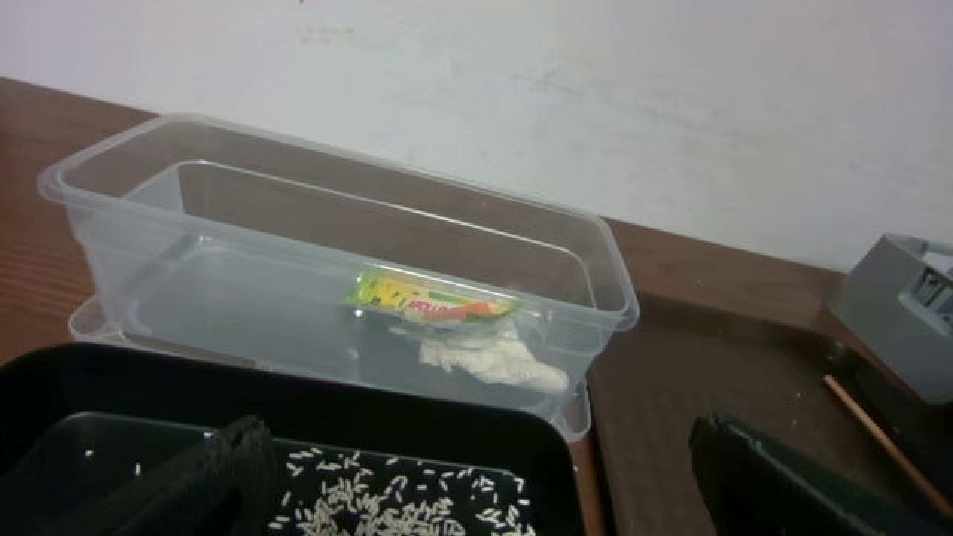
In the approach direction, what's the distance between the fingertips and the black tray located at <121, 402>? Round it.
approximately 12 cm
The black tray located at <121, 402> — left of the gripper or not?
yes
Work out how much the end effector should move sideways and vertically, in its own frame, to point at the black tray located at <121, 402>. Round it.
left 18 cm and down 10 cm
